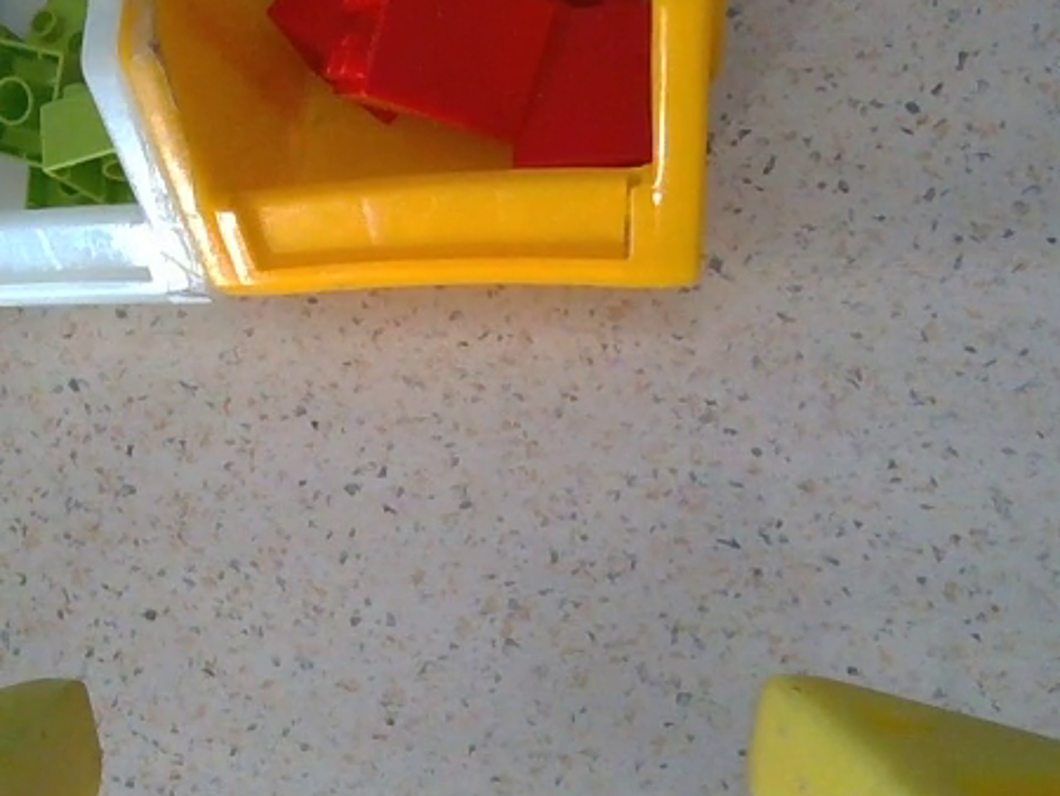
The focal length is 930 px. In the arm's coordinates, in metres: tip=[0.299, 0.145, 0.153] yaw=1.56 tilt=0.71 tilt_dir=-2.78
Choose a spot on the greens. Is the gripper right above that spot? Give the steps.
Greens: pixel (5, 93)
Spot straight below the gripper: (593, 633)
Gap right in the picture ≈ -0.151 m
Gap up in the picture ≈ 0.147 m
Picture right, in the arm's axes = (cos(yaw), sin(yaw)) = (cos(1.56), sin(1.56)) = (0.011, 1.000)
Picture up, in the arm's axes = (-sin(yaw), cos(yaw)) = (-1.000, 0.011)
Move = gap right × picture right + gap up × picture up = -0.151 × (0.011, 1.000) + 0.147 × (-1.000, 0.011) = (-0.149, -0.149) m
New position = tip + move = (0.299, 0.145) + (-0.149, -0.149) = (0.150, -0.004) m
Distance to move = √((-0.149)² + (-0.149)²) = 0.211 m
Lined up (within 0.02 m)? 0.211 ≥ 0.02, so no
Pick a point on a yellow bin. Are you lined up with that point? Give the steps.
Yellow bin: pixel (429, 239)
Spot straight below the gripper: (593, 633)
Gap right in the picture ≈ -0.029 m
Gap up in the picture ≈ 0.091 m
Picture right, in the arm's axes = (cos(yaw), sin(yaw)) = (cos(1.56), sin(1.56)) = (0.011, 1.000)
Picture up, in the arm's axes = (-sin(yaw), cos(yaw)) = (-1.000, 0.011)
Move = gap right × picture right + gap up × picture up = -0.029 × (0.011, 1.000) + 0.091 × (-1.000, 0.011) = (-0.091, -0.028) m
New position = tip + move = (0.299, 0.145) + (-0.091, -0.028) = (0.208, 0.117) m
Distance to move = √((-0.091)² + (-0.028)²) = 0.095 m
Lined up (within 0.02 m)? 0.095 ≥ 0.02, so no
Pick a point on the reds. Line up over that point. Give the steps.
Reds: pixel (465, 34)
Spot straight below the gripper: (593, 633)
Gap right in the picture ≈ -0.015 m
Gap up in the picture ≈ 0.130 m
Picture right, in the arm's axes = (cos(yaw), sin(yaw)) = (cos(1.56), sin(1.56)) = (0.011, 1.000)
Picture up, in the arm's axes = (-sin(yaw), cos(yaw)) = (-1.000, 0.011)
Move = gap right × picture right + gap up × picture up = -0.015 × (0.011, 1.000) + 0.130 × (-1.000, 0.011) = (-0.130, -0.014) m
New position = tip + move = (0.299, 0.145) + (-0.130, -0.014) = (0.169, 0.131) m
Distance to move = √((-0.130)² + (-0.014)²) = 0.131 m
Lined up to begin with (within 0.02 m)? 0.131 ≥ 0.02, so no
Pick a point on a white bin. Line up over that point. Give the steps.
White bin: pixel (5, 253)
Spot straight below the gripper: (593, 633)
Gap right in the picture ≈ -0.148 m
Gap up in the picture ≈ 0.100 m
Picture right, in the arm's axes = (cos(yaw), sin(yaw)) = (cos(1.56), sin(1.56)) = (0.011, 1.000)
Picture up, in the arm's axes = (-sin(yaw), cos(yaw)) = (-1.000, 0.011)
Move = gap right × picture right + gap up × picture up = -0.148 × (0.011, 1.000) + 0.100 × (-1.000, 0.011) = (-0.102, -0.147) m
New position = tip + move = (0.299, 0.145) + (-0.102, -0.147) = (0.197, -0.002) m
Distance to move = √((-0.102)² + (-0.147)²) = 0.179 m
Lined up to begin with (within 0.02 m)? 0.179 ≥ 0.02, so no
